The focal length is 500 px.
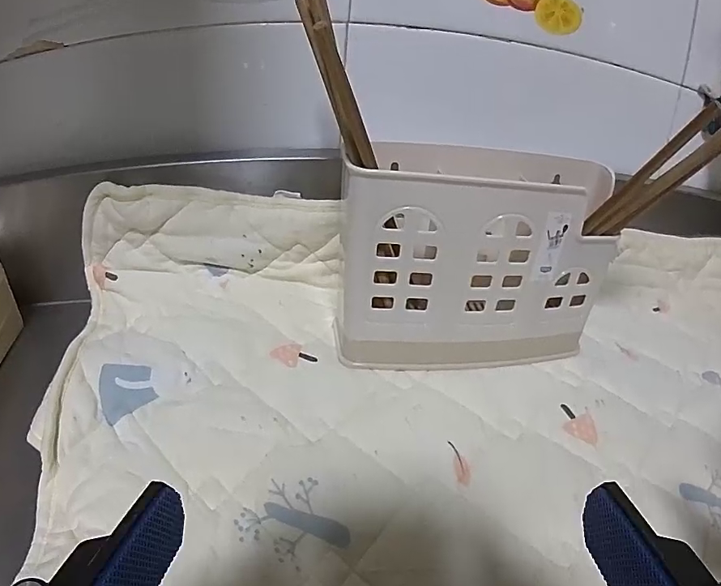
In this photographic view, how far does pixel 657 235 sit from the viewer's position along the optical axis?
1.464 feet

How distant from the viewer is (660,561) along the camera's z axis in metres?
0.068

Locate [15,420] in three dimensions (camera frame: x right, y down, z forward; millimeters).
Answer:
(-245, 82, 282)

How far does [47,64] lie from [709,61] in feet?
1.997

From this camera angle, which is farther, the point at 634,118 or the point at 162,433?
the point at 634,118

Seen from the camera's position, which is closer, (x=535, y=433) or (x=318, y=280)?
(x=535, y=433)

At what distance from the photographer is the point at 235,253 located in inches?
14.98

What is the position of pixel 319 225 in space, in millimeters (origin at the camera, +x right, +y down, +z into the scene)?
(-31, -52, 380)

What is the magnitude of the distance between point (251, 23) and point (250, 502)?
13.13 inches

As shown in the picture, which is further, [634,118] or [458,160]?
[634,118]

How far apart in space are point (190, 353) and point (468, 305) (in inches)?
7.56

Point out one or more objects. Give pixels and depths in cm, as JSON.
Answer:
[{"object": "patterned quilted cloth", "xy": [379, 439], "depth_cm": 28.6}, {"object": "beige utensil holder", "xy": [464, 261], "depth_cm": 30.1}]

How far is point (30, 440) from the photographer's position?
0.812 ft

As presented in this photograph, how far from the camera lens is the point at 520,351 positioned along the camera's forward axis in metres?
0.350

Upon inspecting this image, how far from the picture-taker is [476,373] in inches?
13.56

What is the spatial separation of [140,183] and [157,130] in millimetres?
48

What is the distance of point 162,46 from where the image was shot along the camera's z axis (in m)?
0.336

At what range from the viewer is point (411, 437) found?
0.949ft
